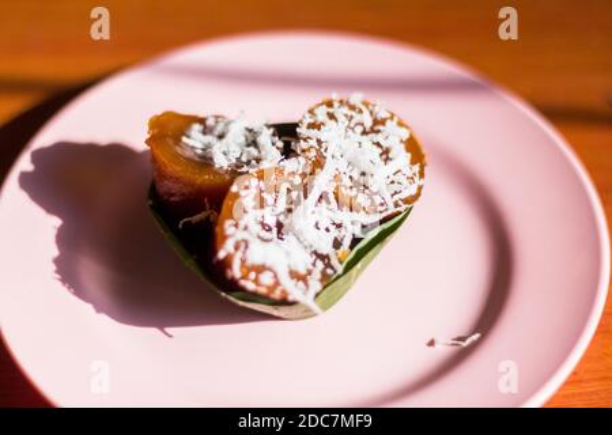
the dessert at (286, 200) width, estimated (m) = 0.080
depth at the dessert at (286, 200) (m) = 0.334
